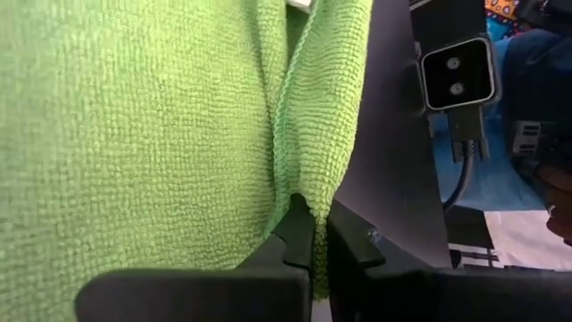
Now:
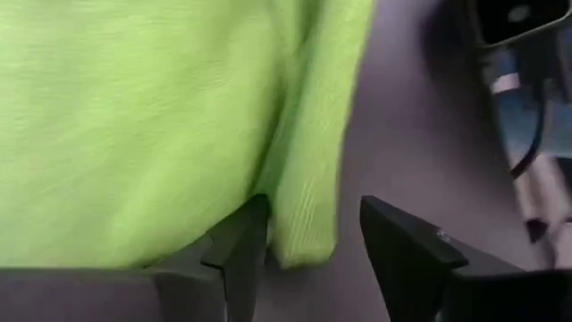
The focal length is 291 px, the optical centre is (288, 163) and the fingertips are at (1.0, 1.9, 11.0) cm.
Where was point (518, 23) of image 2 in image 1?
[455, 96]
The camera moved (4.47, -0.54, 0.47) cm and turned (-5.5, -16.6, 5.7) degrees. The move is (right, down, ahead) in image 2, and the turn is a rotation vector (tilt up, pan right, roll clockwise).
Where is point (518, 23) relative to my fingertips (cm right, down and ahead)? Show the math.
Match in image 1: (455, 96)
Lens distortion: small
With the camera's turn undone = (455, 96) rotated by (5.5, 16.6, -5.7) degrees = (591, 17)
Shift in x = 591 − 518 = 73 px
Pixels from centre = 591 − 288 = 303 px
Depth = (focal length × move right − pixels from centre × move ahead) ÷ shift = (291 × 4.47 − 303 × 0.47) ÷ 73 = (1300.77 − 142.41) ÷ 73 = 1158.36 ÷ 73 = 15.9 cm
Right of the camera ≈ 12.8 cm
Down from the camera ≈ -7.7 cm
Offset = (right, down, depth) − fingertips = (12.8, -7.7, 15.9) − (1.0, 1.9, 11.0) = (11.8, -9.6, 4.9) cm
Between the fingers? no
